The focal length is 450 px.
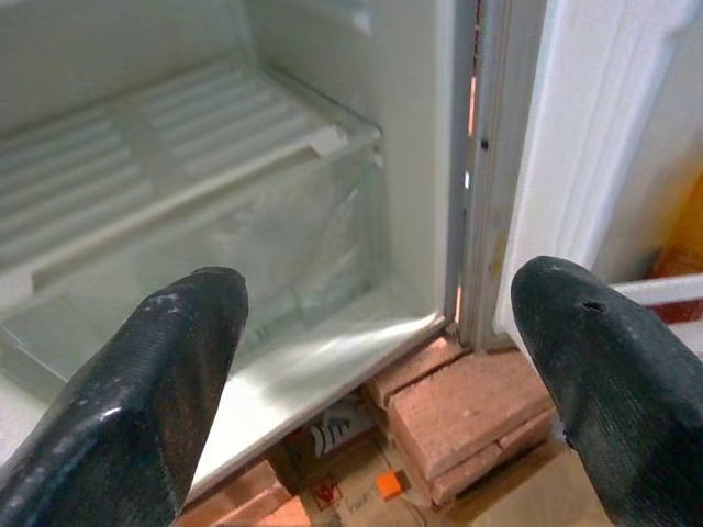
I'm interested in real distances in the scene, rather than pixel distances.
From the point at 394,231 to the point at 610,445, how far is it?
496mm

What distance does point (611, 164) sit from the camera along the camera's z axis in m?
0.285

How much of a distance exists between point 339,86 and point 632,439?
0.480 meters

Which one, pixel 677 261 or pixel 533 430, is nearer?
pixel 677 261

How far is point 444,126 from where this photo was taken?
15.49 inches

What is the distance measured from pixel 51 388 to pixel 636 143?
0.522 meters

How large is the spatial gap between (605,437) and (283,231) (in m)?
0.440

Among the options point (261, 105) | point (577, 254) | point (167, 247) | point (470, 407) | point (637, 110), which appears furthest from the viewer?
point (470, 407)

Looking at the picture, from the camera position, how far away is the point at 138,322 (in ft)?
0.227

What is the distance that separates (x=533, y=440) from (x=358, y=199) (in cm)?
43.6

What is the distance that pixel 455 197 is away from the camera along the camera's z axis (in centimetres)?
44.1

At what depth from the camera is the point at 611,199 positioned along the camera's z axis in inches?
11.89

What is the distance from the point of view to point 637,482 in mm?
65

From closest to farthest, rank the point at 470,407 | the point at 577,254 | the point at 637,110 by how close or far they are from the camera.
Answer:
the point at 637,110, the point at 577,254, the point at 470,407

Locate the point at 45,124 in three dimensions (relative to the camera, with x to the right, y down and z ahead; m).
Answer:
(-0.374, -0.173, 0.530)

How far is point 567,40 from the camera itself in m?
0.277

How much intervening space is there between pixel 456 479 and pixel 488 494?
3.18 inches

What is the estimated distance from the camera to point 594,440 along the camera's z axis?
7.4 centimetres

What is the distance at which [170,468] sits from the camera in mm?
66

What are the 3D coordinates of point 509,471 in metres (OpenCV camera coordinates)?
(0.221, 0.297, 0.658)

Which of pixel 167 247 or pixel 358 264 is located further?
pixel 358 264

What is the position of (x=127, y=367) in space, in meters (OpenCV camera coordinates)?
(-0.031, 0.013, 0.061)
